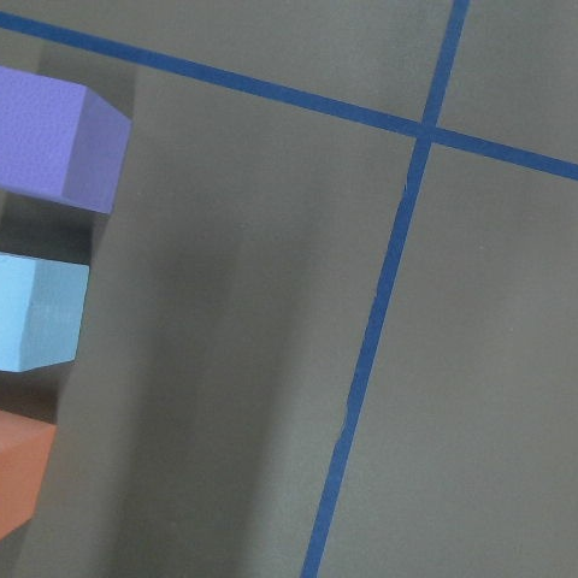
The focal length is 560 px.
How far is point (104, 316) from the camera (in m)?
0.35
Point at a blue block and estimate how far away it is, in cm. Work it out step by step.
Location: (31, 312)
Edge pixels: (36, 258), (36, 369)
Span in pixels = 369 − 258 = 111 px
True span ≈ 6.2 cm
Distance = focal length × true span / span in pixels = 560 × 6.2 / 111 = 31.3 cm
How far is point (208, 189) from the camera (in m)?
0.35
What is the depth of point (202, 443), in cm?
35.3
